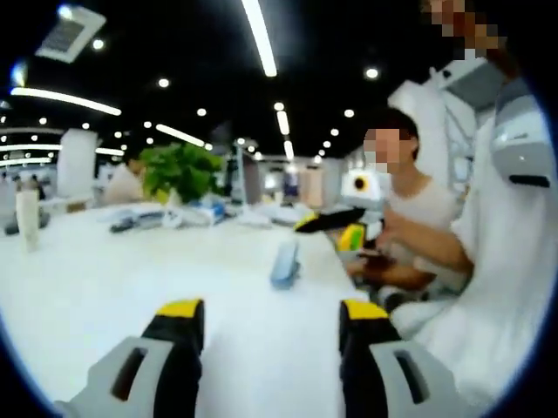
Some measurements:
### Depth of the surface at <162, 286> from the viewer? Give it in inches.
7.3

### Is the surface at <296, 320> nearer than 20 inches to the camera or not? True or false?
true

### How much is the distance from the surface at <296, 320> to the surface at <250, 326>? Give it in inches.
1.7

### The surface at <337, 166> vs the surface at <150, 178>: how much deeper into the scene is the first? Give it in inches.
214.3

### The surface at <267, 244> vs the surface at <300, 195>, which is nearer the lens?
surface at <267, 244>

